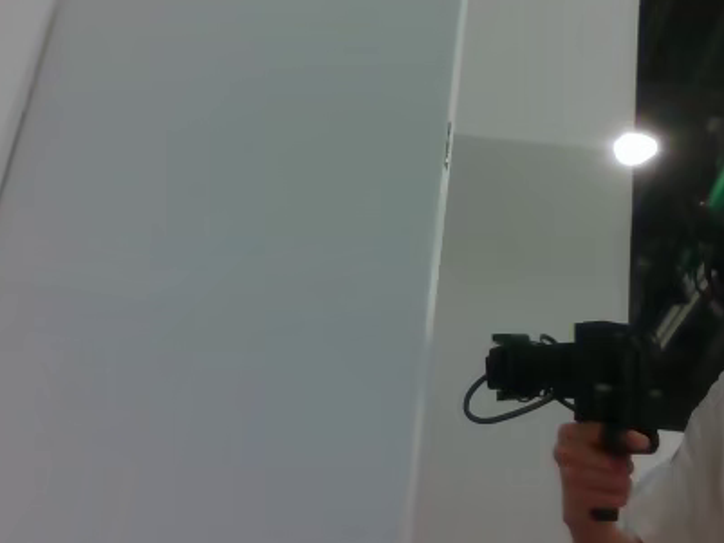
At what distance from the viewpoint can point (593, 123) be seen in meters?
2.093

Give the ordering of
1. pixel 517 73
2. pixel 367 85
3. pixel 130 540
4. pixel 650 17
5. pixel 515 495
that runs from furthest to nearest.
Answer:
pixel 650 17 → pixel 517 73 → pixel 515 495 → pixel 367 85 → pixel 130 540

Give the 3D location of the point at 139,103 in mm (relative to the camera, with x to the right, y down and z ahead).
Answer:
(-198, -150, 977)

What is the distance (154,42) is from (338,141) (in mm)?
201

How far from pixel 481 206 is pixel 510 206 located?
5.3cm

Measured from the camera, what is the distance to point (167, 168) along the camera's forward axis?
3.120 feet

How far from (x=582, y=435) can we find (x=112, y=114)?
50.5 cm

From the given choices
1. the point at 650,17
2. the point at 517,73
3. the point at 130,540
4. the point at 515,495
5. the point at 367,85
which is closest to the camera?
the point at 130,540

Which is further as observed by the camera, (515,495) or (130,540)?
(515,495)

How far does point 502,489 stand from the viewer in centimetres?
159.1

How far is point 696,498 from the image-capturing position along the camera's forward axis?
1.064 meters

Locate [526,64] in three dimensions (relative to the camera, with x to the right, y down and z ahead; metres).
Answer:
(0.326, -0.412, 2.159)

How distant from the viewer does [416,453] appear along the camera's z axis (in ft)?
2.838

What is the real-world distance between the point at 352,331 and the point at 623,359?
0.248m

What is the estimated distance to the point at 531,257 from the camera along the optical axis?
197.2 cm

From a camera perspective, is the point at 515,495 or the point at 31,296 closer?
the point at 31,296

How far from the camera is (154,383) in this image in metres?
0.880

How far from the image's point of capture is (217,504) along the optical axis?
2.785 feet

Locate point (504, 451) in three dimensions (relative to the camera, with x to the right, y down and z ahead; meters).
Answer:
(0.208, 0.263, 1.618)

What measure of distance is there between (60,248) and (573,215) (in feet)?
4.125

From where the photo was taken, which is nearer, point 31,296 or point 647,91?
point 31,296

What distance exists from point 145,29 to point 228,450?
0.403 metres

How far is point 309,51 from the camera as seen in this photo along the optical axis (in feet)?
3.264
